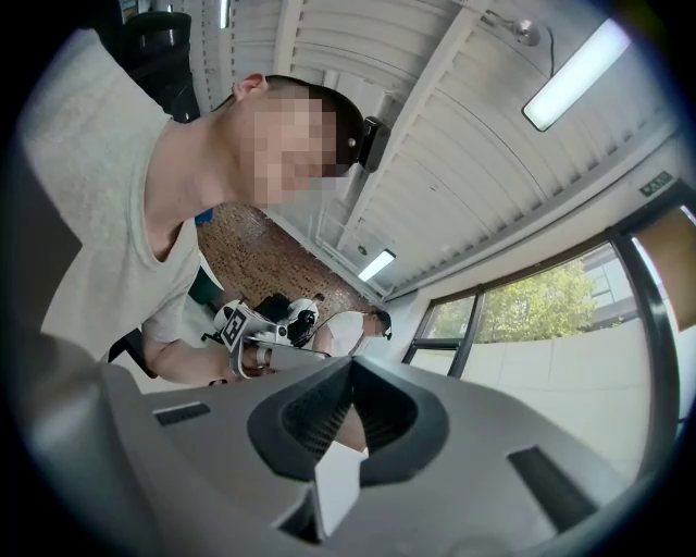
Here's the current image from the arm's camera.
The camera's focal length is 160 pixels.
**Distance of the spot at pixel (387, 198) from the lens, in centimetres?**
Roughly 202.9 cm

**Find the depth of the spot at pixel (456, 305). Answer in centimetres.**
Roughly 201.2 cm

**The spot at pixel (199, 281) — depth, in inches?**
Roughly 83.8 in

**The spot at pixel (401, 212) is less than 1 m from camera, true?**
No

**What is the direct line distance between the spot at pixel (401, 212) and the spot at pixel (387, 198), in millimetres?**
Roughly 266 mm

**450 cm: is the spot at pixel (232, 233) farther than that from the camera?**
No

